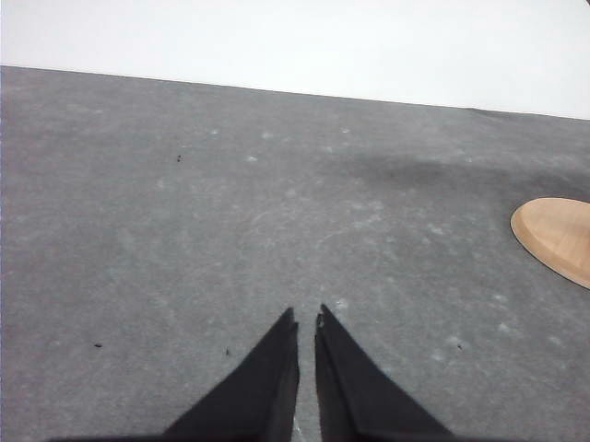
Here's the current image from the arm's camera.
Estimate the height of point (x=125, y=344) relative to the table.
About 0 centimetres
